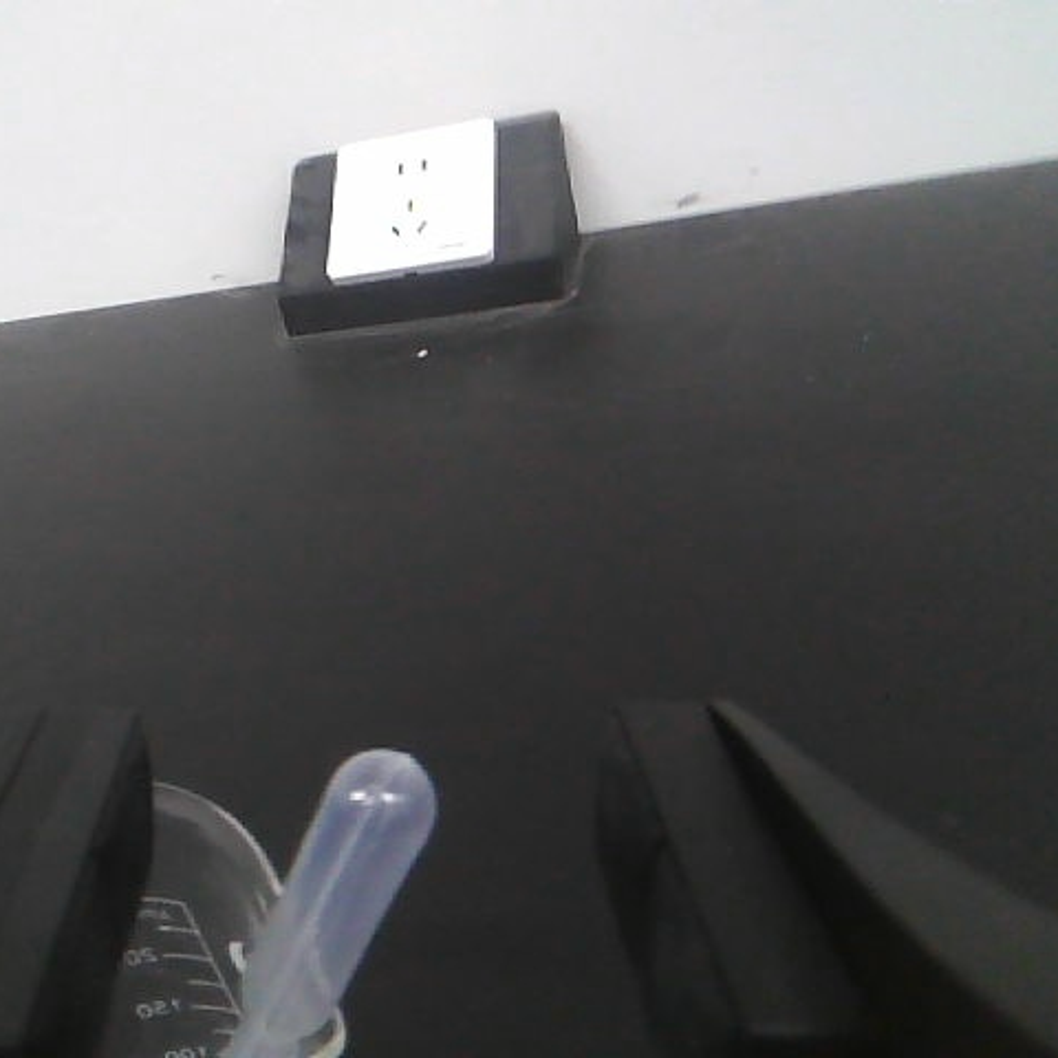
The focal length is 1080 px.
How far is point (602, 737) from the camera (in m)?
0.286
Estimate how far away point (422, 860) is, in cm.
26.3
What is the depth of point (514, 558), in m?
0.363
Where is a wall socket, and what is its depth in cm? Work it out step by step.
Location: (415, 192)
Edge pixels: (331, 213), (495, 189)
Size in pixels = sqrt((495 - 331)**2 + (213 - 189)**2) = 166 px
Real size ~ 8.8 cm
Depth = focal length * real size / size in pixels = 1080 * 8.8 / 166 = 57.3 cm
